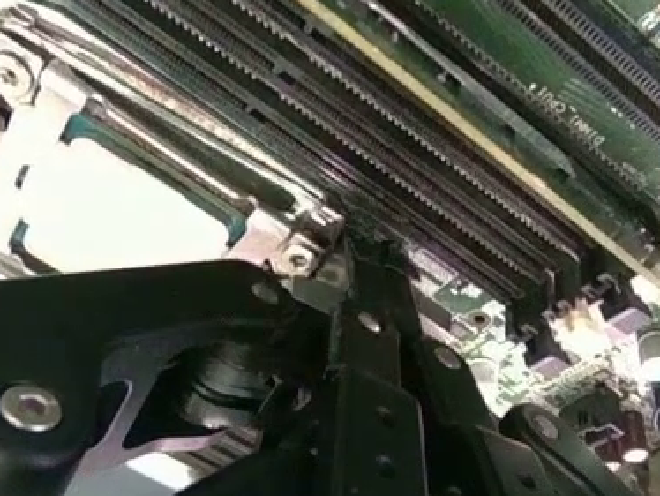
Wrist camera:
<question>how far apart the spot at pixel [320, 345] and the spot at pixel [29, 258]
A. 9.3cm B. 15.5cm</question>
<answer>A. 9.3cm</answer>
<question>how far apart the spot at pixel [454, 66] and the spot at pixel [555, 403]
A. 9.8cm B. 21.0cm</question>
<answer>A. 9.8cm</answer>
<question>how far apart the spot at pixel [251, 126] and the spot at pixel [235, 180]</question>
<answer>1.4cm</answer>
